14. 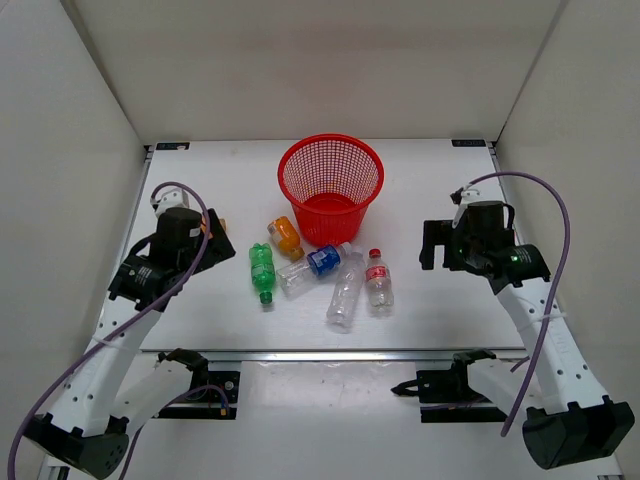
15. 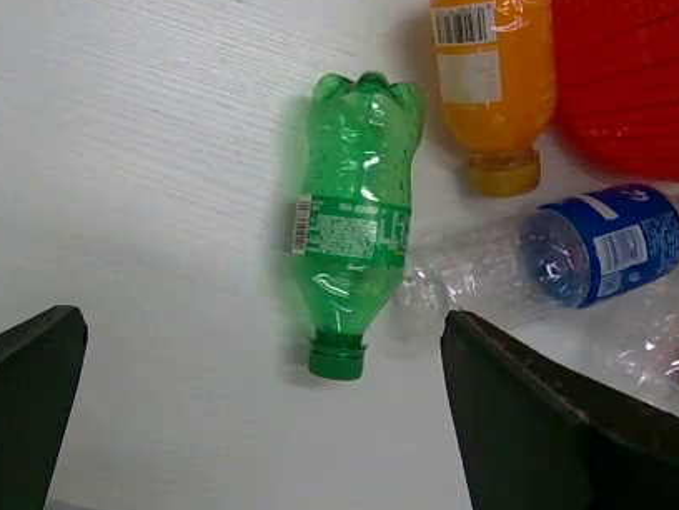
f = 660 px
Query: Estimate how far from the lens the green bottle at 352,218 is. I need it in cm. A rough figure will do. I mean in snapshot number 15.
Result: approximately 32 cm
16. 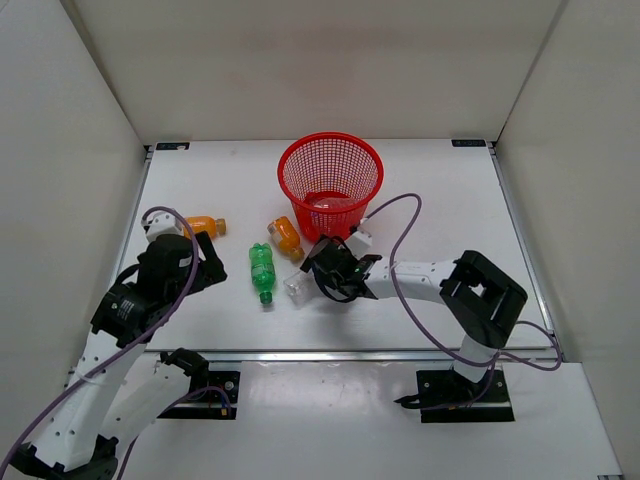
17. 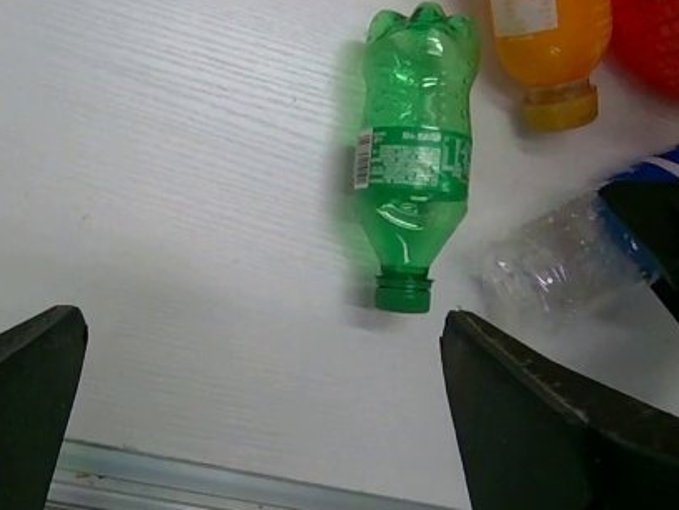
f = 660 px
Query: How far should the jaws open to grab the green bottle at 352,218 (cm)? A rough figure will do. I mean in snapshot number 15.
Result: approximately 6 cm
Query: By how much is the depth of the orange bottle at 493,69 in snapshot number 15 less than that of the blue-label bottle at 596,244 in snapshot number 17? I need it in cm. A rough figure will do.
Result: 7 cm
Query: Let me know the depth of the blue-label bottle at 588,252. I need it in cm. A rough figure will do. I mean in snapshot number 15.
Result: approximately 36 cm
